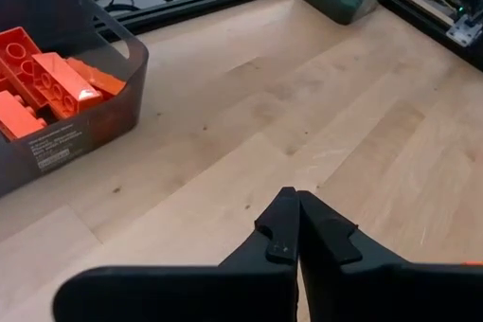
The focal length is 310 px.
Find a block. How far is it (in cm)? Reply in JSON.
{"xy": [9, 47], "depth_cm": 26.3}
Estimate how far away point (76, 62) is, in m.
0.29
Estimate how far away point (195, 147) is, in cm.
32.2
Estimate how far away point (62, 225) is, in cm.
24.1
